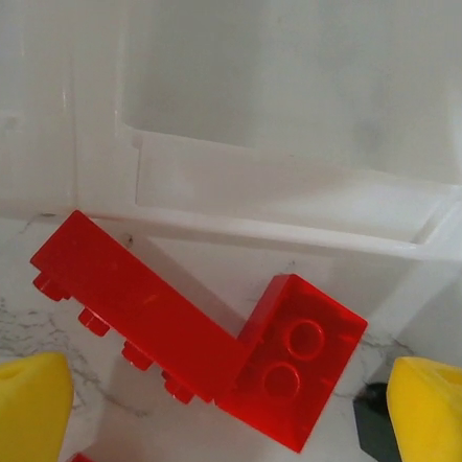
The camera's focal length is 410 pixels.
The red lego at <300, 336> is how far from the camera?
5.2 inches
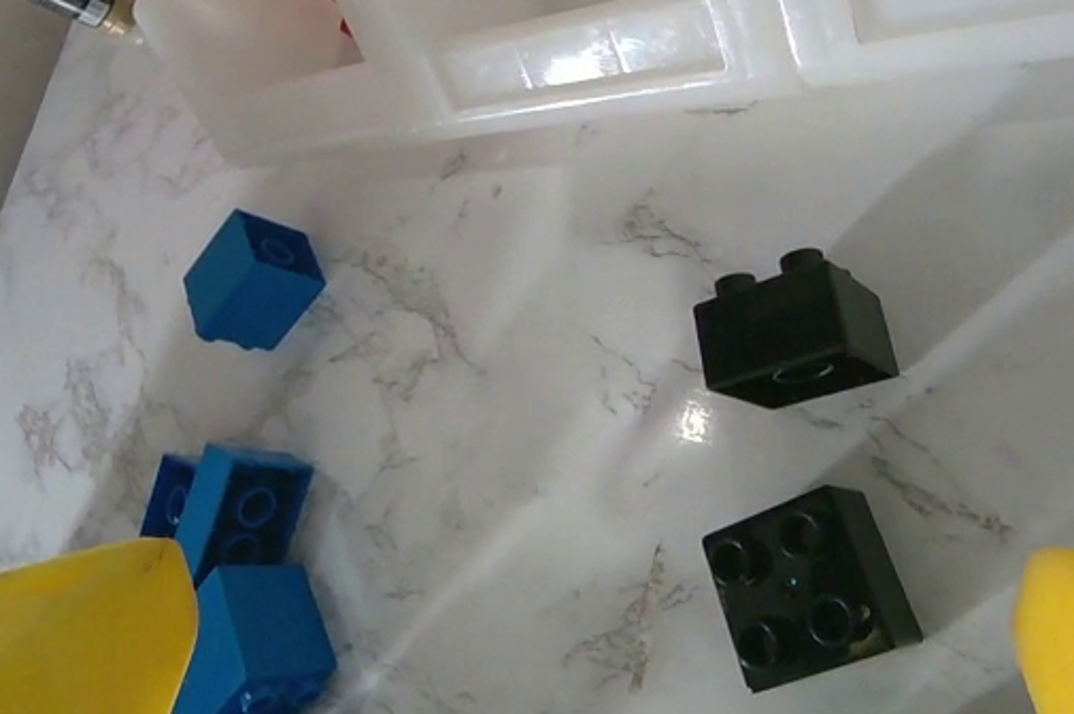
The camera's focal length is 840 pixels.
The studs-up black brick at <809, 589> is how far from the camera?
6.4 inches
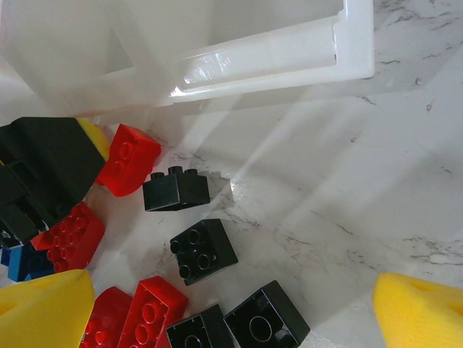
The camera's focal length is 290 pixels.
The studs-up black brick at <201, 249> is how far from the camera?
6.8 inches
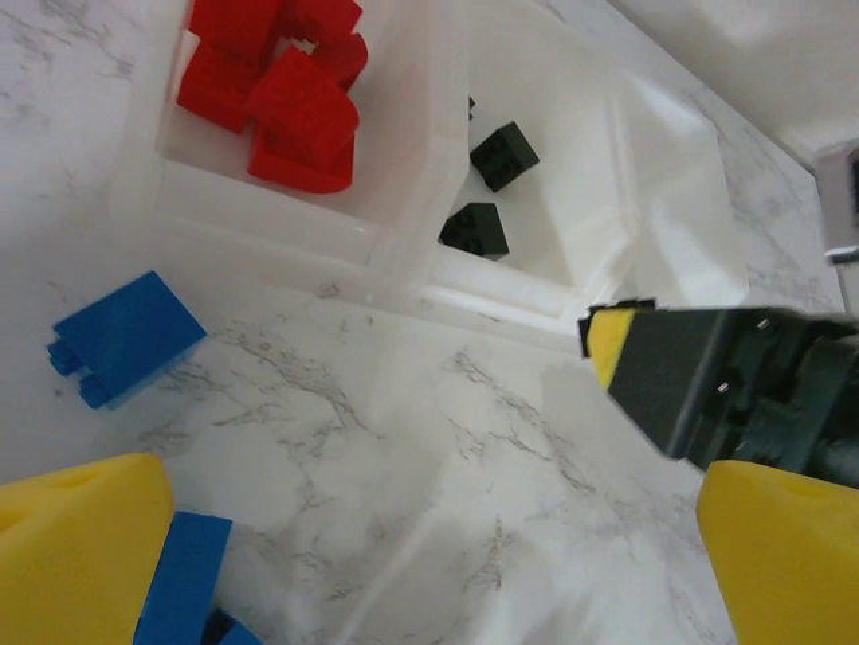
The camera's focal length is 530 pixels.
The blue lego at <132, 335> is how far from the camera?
7.3 inches
